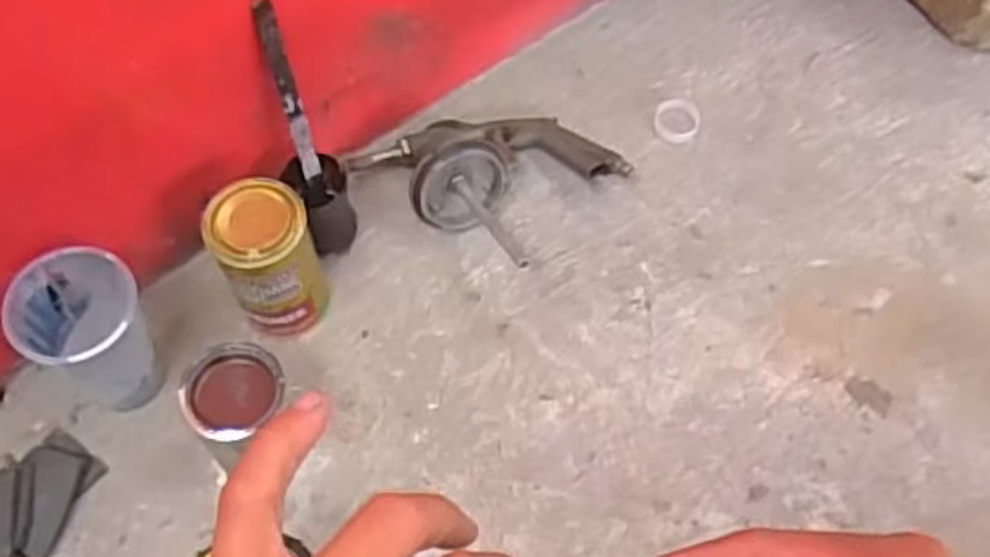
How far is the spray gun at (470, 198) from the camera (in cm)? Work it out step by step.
Edge pixels: (343, 160), (632, 169)
Real span ≈ 25.0 cm
Apparent span = √((632 − 343)² + (169 − 160)²) = 289 px
Focal length ≈ 970 px
Depth = focal length × real span / apparent span = 970 × 25.0 / 289 = 83.9 cm
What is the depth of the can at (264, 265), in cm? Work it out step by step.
Edge pixels: (240, 180), (285, 335)
Real span ≈ 12.6 cm
Apparent span = √((285 − 240)² + (335 − 180)²) = 161 px
Depth = focal length × real span / apparent span = 970 × 12.6 / 161 = 75.9 cm
